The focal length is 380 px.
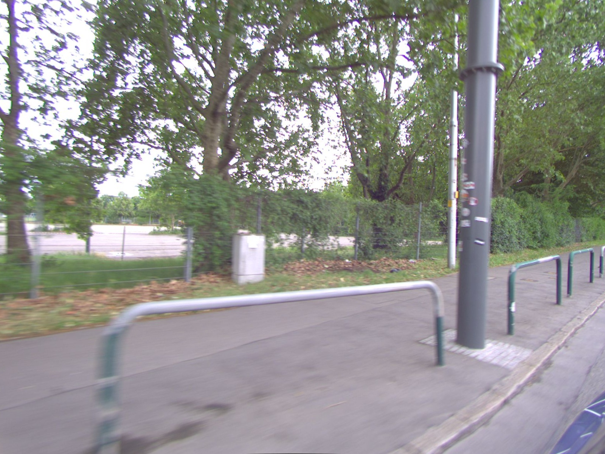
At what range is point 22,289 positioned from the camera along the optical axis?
5952 mm

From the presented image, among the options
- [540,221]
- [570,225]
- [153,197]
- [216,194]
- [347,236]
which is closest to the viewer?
[153,197]

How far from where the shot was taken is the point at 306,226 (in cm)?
1177

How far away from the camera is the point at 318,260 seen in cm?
1188

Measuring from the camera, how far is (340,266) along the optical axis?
11.8 m

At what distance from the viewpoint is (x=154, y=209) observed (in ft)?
21.8

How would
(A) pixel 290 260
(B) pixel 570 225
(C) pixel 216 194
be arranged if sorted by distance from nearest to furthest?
(C) pixel 216 194
(A) pixel 290 260
(B) pixel 570 225

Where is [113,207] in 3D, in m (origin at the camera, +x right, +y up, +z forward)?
(-3.16, 0.32, 6.20)

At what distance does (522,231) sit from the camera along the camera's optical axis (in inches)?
745

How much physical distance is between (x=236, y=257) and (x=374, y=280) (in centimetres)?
313

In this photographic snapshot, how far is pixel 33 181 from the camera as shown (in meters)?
5.44

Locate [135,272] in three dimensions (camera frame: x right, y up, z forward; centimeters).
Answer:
(-317, -84, 706)

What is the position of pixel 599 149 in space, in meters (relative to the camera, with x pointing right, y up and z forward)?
(22.59, 5.68, 29.04)

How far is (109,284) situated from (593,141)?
3072cm

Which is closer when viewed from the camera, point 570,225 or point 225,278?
point 225,278

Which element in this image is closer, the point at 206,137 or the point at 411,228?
the point at 206,137

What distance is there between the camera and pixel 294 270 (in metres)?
10.0

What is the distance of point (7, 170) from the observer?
5.10 meters

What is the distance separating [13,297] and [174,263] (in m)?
2.78

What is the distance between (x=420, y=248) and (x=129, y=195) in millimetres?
10827

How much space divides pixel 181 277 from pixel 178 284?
0.55 meters

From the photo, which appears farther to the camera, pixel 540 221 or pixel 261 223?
pixel 540 221

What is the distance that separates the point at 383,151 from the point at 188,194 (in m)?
13.6
